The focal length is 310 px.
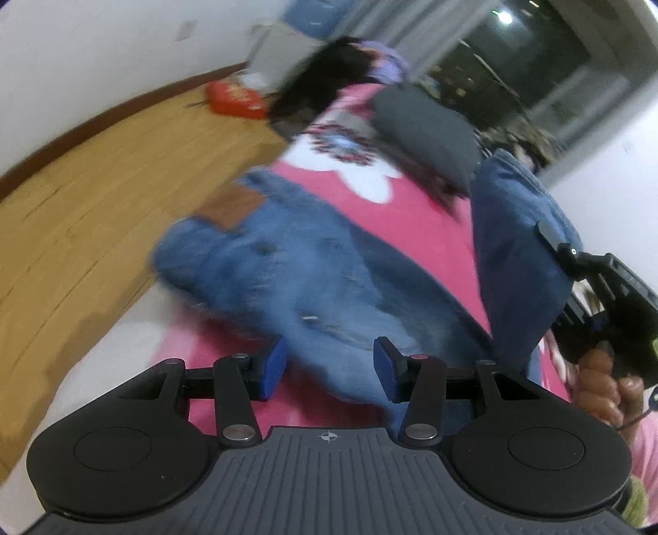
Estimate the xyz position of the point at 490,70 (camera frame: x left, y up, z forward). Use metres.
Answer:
(-1.707, 2.142, 2.446)

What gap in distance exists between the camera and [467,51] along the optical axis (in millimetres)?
2371

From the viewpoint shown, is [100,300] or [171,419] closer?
[171,419]

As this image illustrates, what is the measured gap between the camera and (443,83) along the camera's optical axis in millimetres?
2688

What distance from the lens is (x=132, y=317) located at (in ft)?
0.571

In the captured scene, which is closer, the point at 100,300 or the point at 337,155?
the point at 337,155

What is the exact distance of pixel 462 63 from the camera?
2.486 m

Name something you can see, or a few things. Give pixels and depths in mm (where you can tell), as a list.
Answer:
- pink bedspread (411,214): 472 mm
- jeans (288,268)

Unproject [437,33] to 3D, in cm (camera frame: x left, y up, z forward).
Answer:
(-57.0, 126.2, 119.5)

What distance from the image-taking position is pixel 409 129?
0.476m

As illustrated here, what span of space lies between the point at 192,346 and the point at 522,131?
106.84 inches

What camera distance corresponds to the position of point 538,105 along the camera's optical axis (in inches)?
99.13

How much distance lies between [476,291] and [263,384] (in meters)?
0.476

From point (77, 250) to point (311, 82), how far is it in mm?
1031

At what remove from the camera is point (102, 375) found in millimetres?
145

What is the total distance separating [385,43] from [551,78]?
2.549 metres

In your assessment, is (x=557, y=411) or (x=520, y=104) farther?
(x=520, y=104)

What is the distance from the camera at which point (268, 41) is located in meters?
1.207
